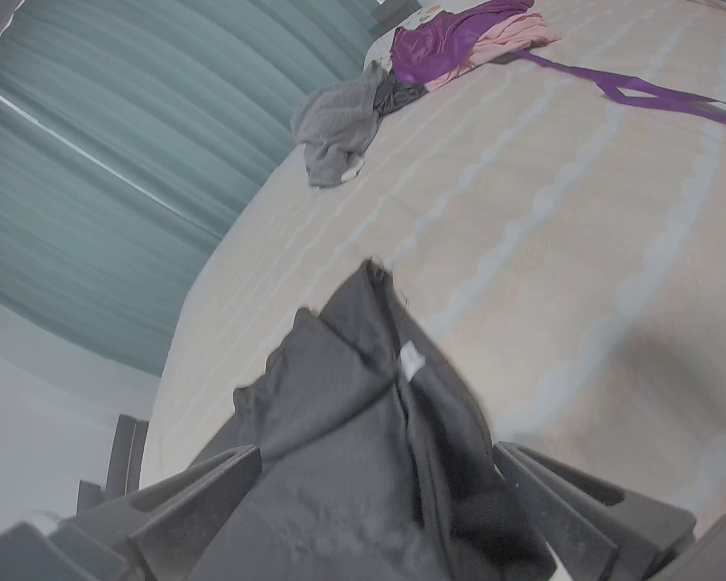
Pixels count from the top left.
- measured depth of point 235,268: 64 centimeters
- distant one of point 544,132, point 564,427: point 544,132
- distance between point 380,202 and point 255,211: 77 centimeters
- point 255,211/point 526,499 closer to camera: point 526,499
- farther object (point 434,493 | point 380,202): point 380,202
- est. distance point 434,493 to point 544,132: 26 centimeters
